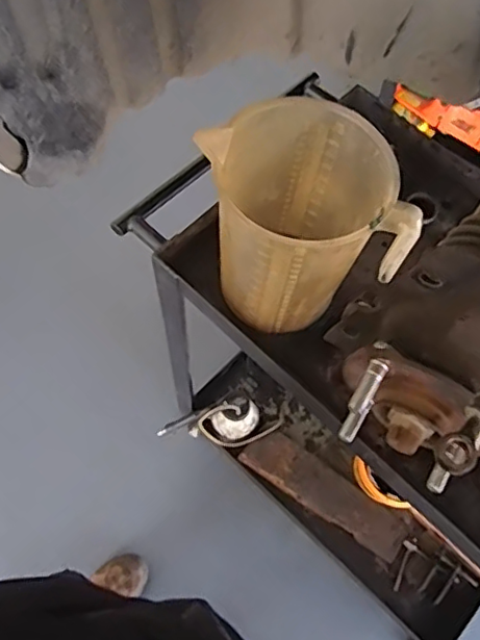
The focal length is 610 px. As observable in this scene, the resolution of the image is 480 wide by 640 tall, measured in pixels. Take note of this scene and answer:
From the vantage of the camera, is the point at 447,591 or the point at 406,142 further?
the point at 447,591

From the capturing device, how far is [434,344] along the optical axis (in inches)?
15.73

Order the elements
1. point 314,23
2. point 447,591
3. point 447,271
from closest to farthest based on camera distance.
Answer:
1. point 447,271
2. point 314,23
3. point 447,591

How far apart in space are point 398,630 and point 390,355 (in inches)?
49.81

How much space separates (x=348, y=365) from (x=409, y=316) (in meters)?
0.056

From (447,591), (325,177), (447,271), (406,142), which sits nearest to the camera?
(447,271)

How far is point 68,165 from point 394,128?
0.672m

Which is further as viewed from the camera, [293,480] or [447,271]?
[293,480]

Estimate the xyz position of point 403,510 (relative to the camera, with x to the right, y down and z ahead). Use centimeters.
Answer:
(37.6, 43.6, 140.9)

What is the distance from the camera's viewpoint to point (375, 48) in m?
0.542

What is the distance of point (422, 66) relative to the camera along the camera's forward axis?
536 mm

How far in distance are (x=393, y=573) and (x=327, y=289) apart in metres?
0.967

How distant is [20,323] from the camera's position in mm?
1838

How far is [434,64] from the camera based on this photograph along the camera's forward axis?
0.526 metres

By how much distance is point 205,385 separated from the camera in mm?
1565

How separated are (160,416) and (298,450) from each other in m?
0.430

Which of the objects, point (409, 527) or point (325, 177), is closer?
point (325, 177)

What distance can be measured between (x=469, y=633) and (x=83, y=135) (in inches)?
53.31

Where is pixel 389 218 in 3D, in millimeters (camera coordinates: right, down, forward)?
(163, -111, 652)

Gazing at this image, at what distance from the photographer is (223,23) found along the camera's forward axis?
55.1 cm

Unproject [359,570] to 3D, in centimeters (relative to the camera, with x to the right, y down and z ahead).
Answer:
(28.4, 59.0, 146.1)

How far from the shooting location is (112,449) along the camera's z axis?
1710mm

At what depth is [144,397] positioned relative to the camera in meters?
1.762
